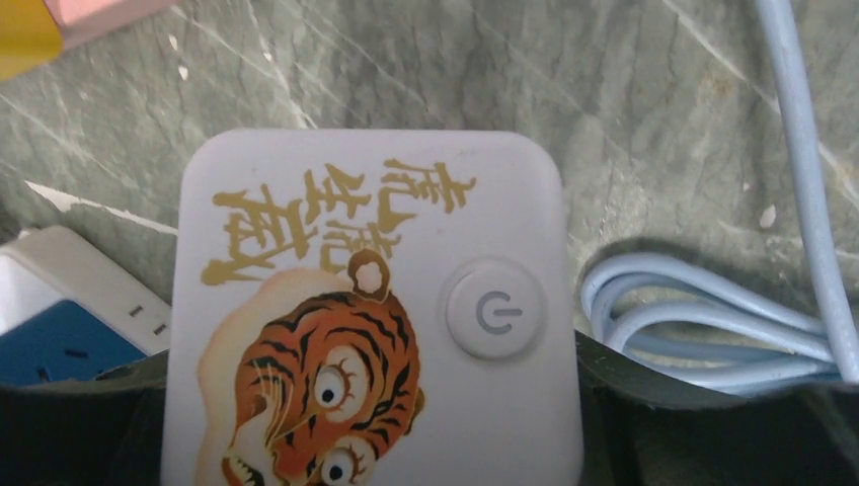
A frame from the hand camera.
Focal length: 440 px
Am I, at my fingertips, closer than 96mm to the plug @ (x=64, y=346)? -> Nope
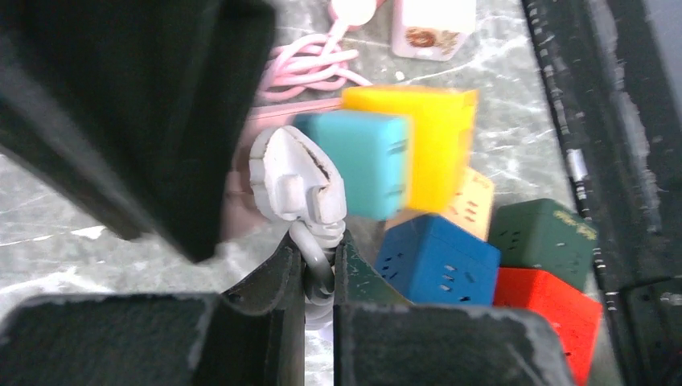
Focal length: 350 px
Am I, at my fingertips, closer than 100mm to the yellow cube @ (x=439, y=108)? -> Yep
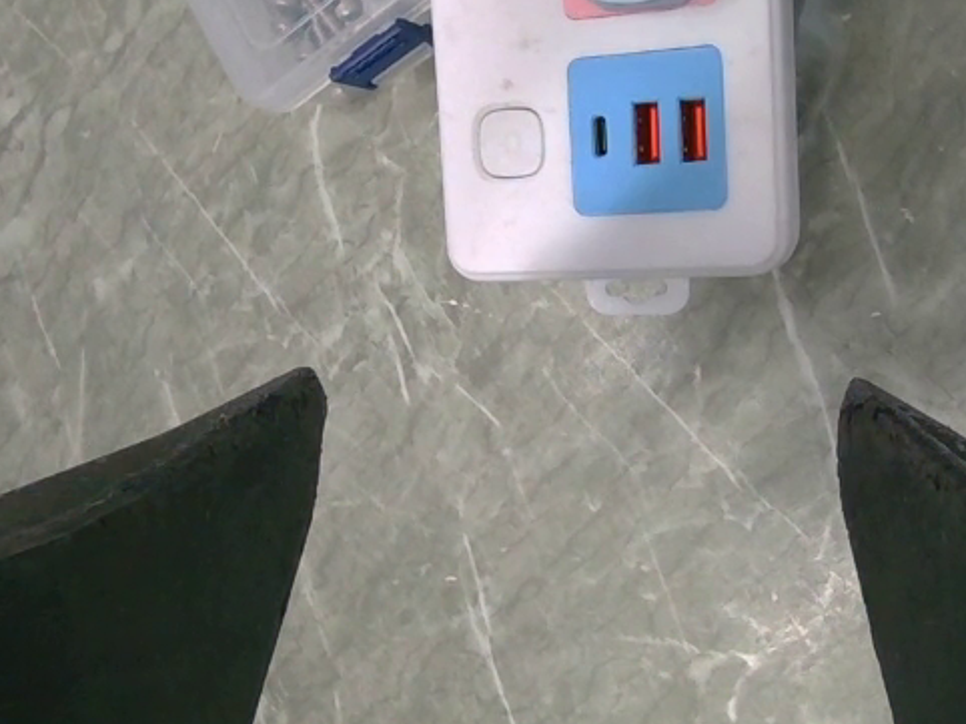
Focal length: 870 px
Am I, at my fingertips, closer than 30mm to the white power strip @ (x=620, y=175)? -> Nope
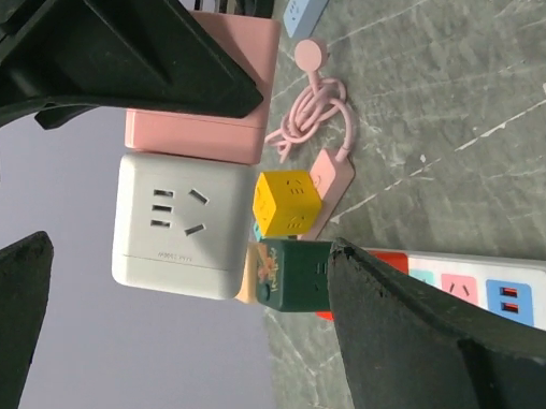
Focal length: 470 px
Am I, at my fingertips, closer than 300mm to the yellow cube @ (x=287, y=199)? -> Nope
